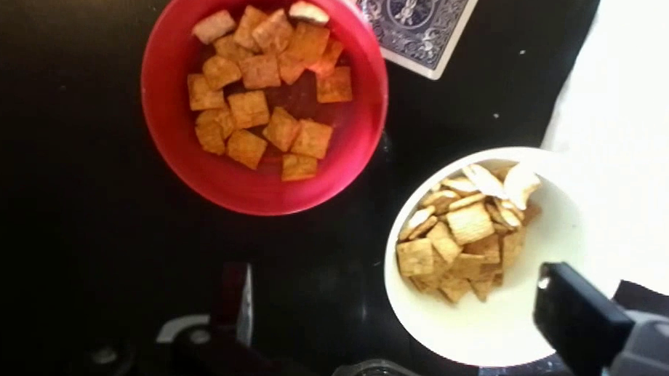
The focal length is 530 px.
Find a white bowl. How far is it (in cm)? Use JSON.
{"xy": [482, 334], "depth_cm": 28.9}
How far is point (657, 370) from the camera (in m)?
0.10
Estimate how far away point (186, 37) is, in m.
0.27
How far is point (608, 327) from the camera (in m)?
0.12
